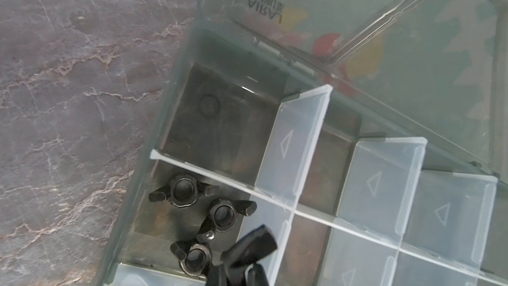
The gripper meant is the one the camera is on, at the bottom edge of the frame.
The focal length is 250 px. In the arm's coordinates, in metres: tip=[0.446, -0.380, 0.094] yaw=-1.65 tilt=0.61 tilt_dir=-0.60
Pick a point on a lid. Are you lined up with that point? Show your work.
Lid: at (417, 36)
Going straight down, the gripper lands at: (234, 281)
Gap right in the image ≈ 0.191 m
Gap up in the image ≈ 0.141 m
Image right, in the arm's axes = (cos(yaw), sin(yaw)) = (cos(-1.65), sin(-1.65)) = (-0.079, -0.997)
Image up, in the arm's axes = (-sin(yaw), cos(yaw)) = (0.997, -0.079)
Move = gap right * image right + gap up * image up = 0.191 * (-0.079, -0.997) + 0.141 * (0.997, -0.079) = (0.125, -0.202) m
Goal = tip + move = (0.446, -0.380) + (0.125, -0.202) = (0.571, -0.582) m
Distance to move = sqrt(0.125^2 + (-0.202)^2) = 0.238 m
Lined up (within 0.02 m)? 0.238 >= 0.02, so no
